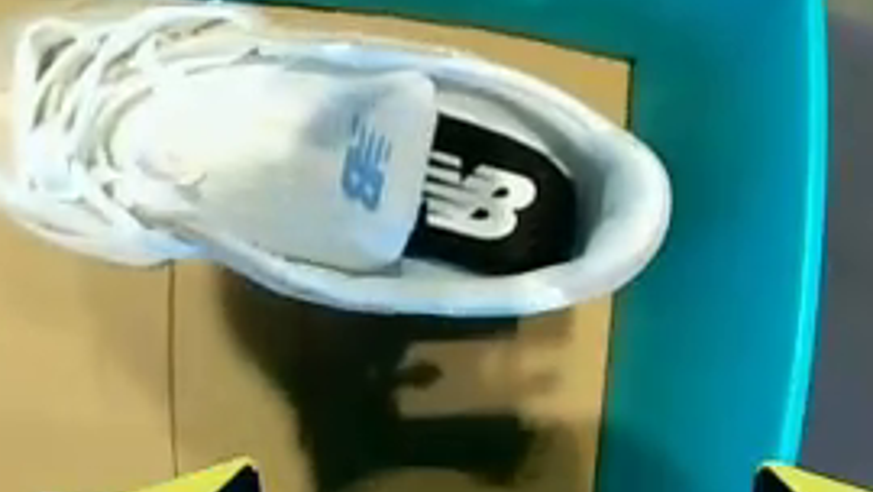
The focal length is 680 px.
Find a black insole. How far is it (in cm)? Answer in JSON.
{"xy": [499, 199], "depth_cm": 27.0}
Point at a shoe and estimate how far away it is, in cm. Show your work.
Position in the image: (383, 176)
Opposite edges: (272, 287), (322, 36)
Apparent size = √((322 − 272)² + (287 − 36)²) = 256 px
Real size ≈ 7.5 cm
Distance = focal length × real size / apparent size = 680 × 7.5 / 256 = 19.9 cm
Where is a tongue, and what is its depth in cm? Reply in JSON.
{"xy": [289, 160], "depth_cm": 19.8}
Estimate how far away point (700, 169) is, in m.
0.269
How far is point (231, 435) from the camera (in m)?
0.280
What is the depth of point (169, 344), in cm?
27.2
